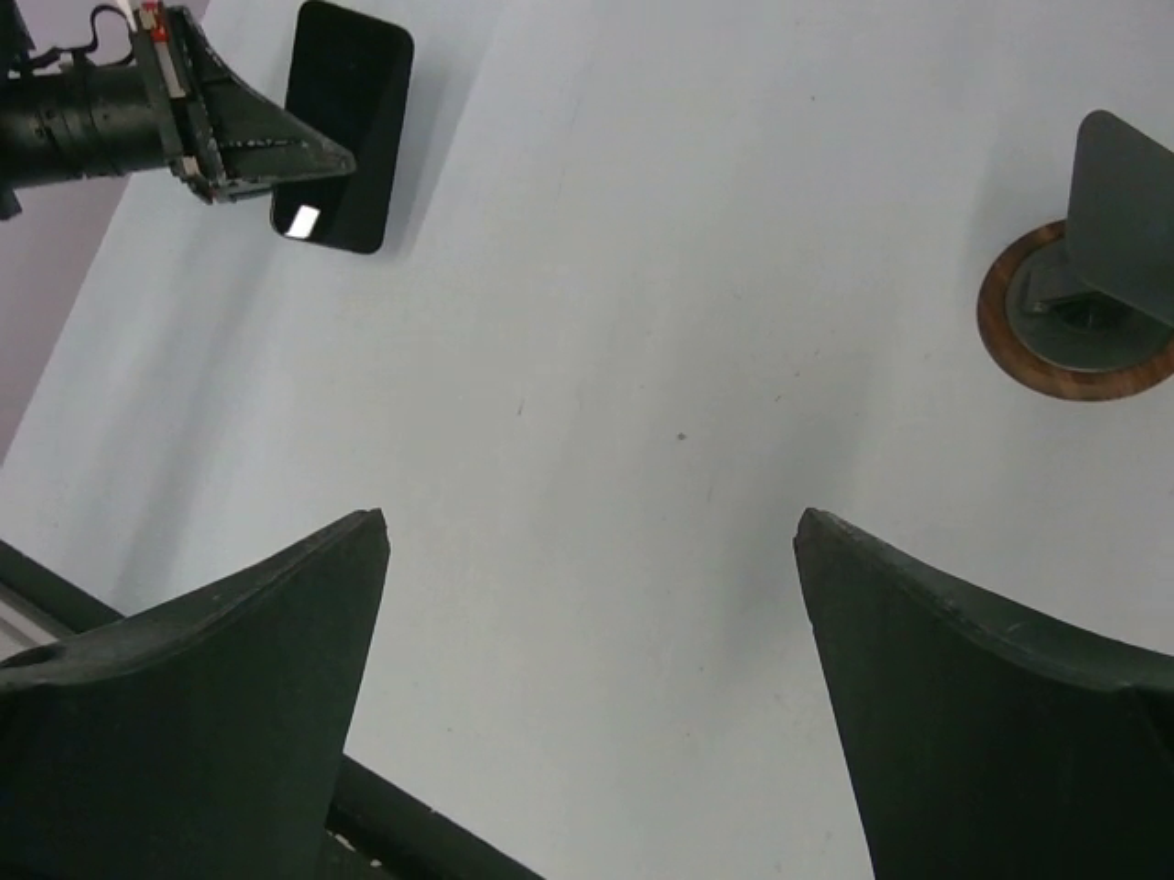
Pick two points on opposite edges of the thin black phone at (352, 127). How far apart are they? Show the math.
Physical span: about 6.1 cm
Opposite edges: (305, 121), (401, 135)
Apparent span = sqrt((401 - 305)^2 + (135 - 121)^2) = 97 px
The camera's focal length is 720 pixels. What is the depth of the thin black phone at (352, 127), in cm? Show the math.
Distance = focal length * physical span / apparent span = 720 * 6.1 / 97 = 45.3 cm
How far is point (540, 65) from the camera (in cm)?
50.3
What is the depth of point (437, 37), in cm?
54.6
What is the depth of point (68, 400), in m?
0.611
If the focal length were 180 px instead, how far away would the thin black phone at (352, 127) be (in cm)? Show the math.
Distance = focal length * physical span / apparent span = 180 * 6.1 / 97 = 11.3 cm
